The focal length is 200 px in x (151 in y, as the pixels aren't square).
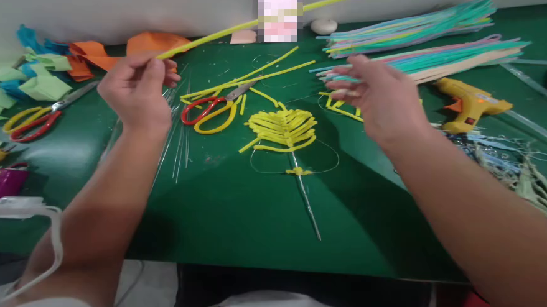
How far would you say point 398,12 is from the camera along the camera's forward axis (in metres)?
0.40

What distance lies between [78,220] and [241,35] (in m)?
0.54

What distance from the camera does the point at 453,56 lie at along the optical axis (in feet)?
1.09

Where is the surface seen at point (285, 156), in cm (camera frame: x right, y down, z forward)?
(1.7, 0.3, 32.2)

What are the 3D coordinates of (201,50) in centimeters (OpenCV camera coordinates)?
(-17.5, -33.5, 41.3)

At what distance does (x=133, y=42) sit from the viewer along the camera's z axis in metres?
0.38

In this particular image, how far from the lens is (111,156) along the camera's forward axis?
21.3 cm

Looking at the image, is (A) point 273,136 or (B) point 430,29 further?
(B) point 430,29

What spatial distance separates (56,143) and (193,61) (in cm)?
37.7

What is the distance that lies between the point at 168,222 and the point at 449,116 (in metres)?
0.50

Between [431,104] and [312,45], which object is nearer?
[431,104]

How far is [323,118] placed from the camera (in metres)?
0.34

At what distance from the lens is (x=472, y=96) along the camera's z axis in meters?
0.33

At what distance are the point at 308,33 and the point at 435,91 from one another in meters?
0.30

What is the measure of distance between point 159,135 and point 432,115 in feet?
1.40

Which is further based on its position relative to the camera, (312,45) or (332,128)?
(312,45)

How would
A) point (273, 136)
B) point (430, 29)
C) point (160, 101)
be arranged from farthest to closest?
point (430, 29)
point (273, 136)
point (160, 101)

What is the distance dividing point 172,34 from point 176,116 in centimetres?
30.7

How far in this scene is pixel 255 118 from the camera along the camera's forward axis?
0.34 meters

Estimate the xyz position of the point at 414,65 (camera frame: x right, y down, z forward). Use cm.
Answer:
(23.9, -20.2, 33.2)

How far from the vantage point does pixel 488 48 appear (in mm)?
335

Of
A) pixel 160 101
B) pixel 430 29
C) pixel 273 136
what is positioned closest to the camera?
pixel 160 101

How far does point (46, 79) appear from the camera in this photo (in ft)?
1.16
